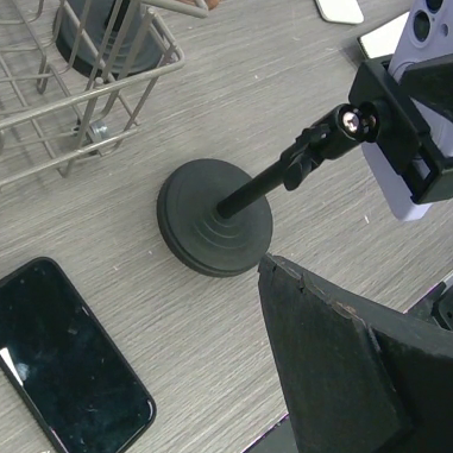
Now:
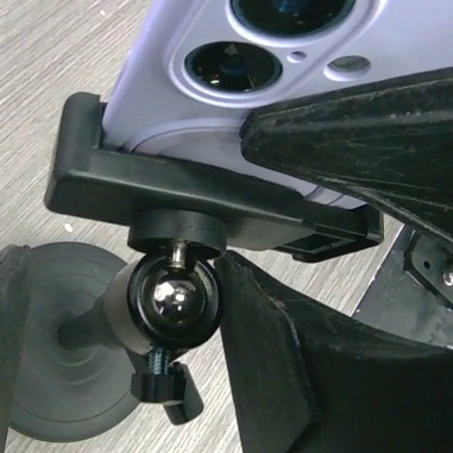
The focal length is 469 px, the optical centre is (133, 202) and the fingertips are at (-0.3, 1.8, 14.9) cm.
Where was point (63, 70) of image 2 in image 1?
[224, 104]
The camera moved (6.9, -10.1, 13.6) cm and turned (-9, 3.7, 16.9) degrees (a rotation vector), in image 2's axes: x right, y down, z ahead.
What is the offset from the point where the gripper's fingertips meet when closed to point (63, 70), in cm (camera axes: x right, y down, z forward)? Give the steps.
Match in image 1: (224, 104)
Lens distortion: small
Without the rotation = (224, 104) rotated by (9, -3.7, -16.9) degrees = (152, 7)
Parallax in x = 152 − 63 = 89 px
Pixels from centre = 152 − 133 = 19 px
Depth = (focal length × move right − pixels from centre × move ahead) ÷ parallax = (469 × 6.9 − 19 × 13.6) ÷ 89 = (3236.1 − 258.4) ÷ 89 = 2977.7 ÷ 89 = 33.5 cm
Right of the camera = (x − centre x) × depth ÷ focal length = (63 − 133) × 33.5 ÷ 469 = -5.0 cm
Down from the camera = (y − centre y) × depth ÷ focal length = (70 − 202) × 33.5 ÷ 469 = -9.4 cm
Offset = (right, down, depth) − fingertips = (-5.0, -9.4, 33.5) − (-0.3, 1.8, 14.9) = (-4.7, -11.2, 18.6) cm
Between the fingers? no
